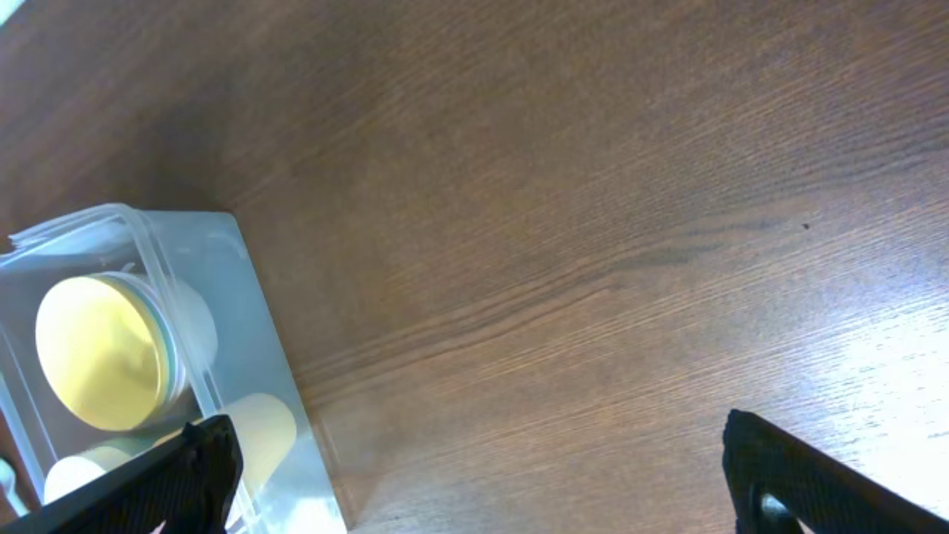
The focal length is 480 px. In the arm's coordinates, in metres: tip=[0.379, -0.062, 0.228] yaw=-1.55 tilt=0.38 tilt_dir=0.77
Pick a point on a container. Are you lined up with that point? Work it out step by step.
Container: at (180, 249)
Where the gripper would land: (566, 266)
Gap right in the picture ≈ -0.246 m
Gap up in the picture ≈ 0.010 m
Picture right, in the arm's axes = (cos(yaw), sin(yaw)) = (cos(-1.55), sin(-1.55)) = (0.021, -1.000)
Picture up, in the arm's axes = (-sin(yaw), cos(yaw)) = (1.000, 0.021)
Move = gap right * picture right + gap up * picture up = -0.246 * (0.021, -1.000) + 0.010 * (1.000, 0.021) = (0.005, 0.246) m
New position = tip + move = (0.379, -0.062) + (0.005, 0.246) = (0.384, 0.184) m
Length of the move = sqrt(0.005^2 + 0.246^2) = 0.246 m
Lined up (within 0.02 m)? 0.246 >= 0.02, so no
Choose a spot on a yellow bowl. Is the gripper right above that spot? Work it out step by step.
Yellow bowl: at (100, 341)
Where the gripper would land: (566, 266)
Gap right in the picture ≈ -0.335 m
Gap up in the picture ≈ -0.064 m
Picture right, in the arm's axes = (cos(yaw), sin(yaw)) = (cos(-1.55), sin(-1.55)) = (0.021, -1.000)
Picture up, in the arm's axes = (-sin(yaw), cos(yaw)) = (1.000, 0.021)
Move = gap right * picture right + gap up * picture up = -0.335 * (0.021, -1.000) + (-0.064) * (1.000, 0.021) = (-0.071, 0.334) m
New position = tip + move = (0.379, -0.062) + (-0.071, 0.334) = (0.308, 0.272) m
Length of the move = sqrt((-0.071)^2 + 0.334^2) = 0.341 m
Lined up (within 0.02 m)? 0.341 >= 0.02, so no
